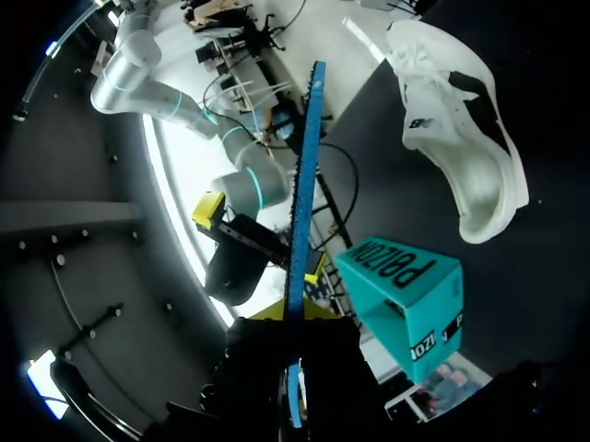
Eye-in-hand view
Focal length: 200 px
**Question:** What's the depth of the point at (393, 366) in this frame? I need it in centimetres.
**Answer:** It's roughly 203.5 centimetres from the lens.

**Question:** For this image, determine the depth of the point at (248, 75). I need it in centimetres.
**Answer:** I'd estimate 292.8 centimetres.

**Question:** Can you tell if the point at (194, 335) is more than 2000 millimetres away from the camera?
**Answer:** Yes.

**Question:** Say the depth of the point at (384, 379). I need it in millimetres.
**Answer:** Close to 1954 millimetres.

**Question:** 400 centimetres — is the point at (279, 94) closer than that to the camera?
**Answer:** Yes.

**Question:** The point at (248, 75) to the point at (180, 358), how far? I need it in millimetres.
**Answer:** roughly 5200 millimetres

